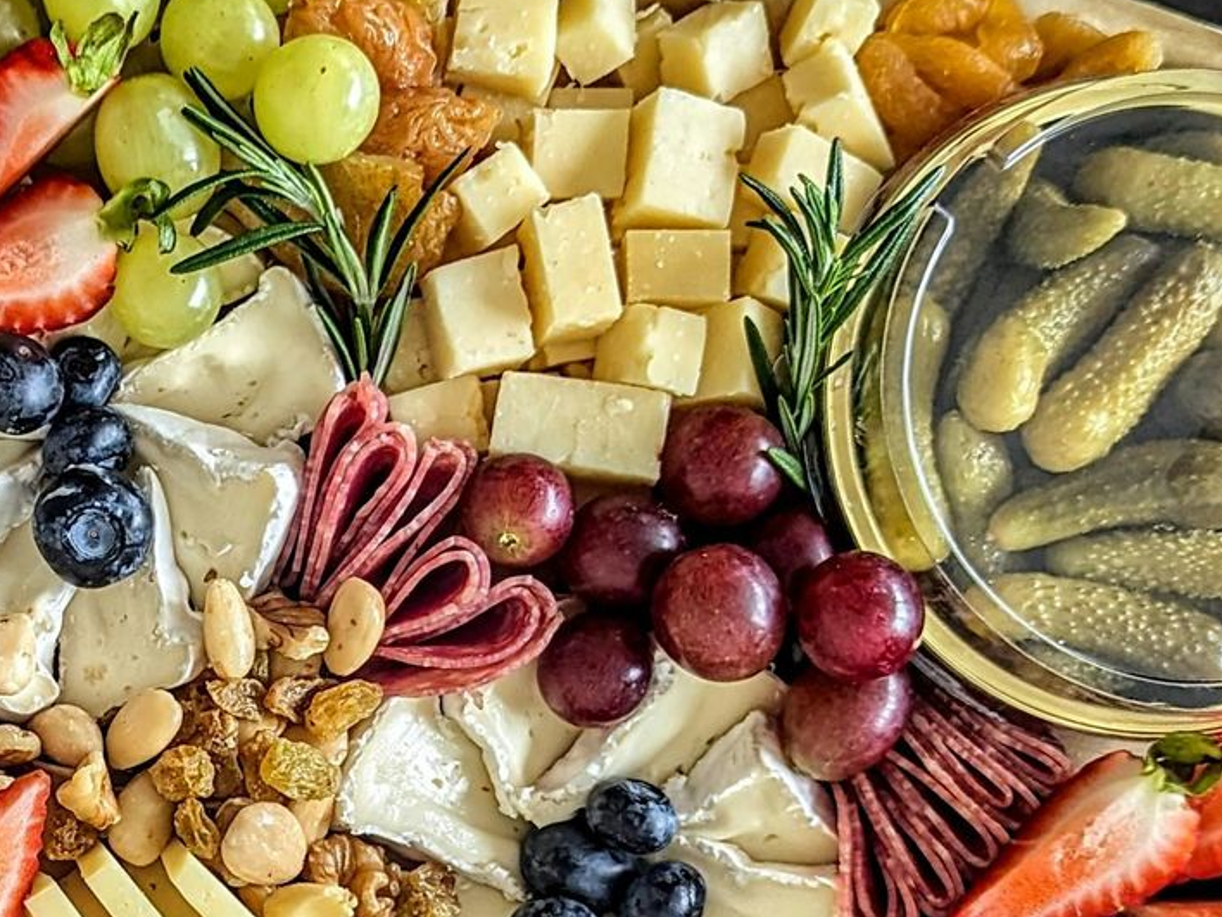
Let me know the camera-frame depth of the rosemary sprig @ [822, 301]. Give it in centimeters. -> approx. 42.5 centimeters
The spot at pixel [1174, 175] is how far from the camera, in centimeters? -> approx. 43.2 centimeters
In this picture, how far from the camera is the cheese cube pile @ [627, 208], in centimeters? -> approx. 44.2 centimeters
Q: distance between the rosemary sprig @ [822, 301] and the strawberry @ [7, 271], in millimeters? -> approx. 117 millimeters
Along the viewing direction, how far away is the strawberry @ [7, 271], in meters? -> approx. 0.428 meters
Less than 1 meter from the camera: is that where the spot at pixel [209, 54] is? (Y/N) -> Y
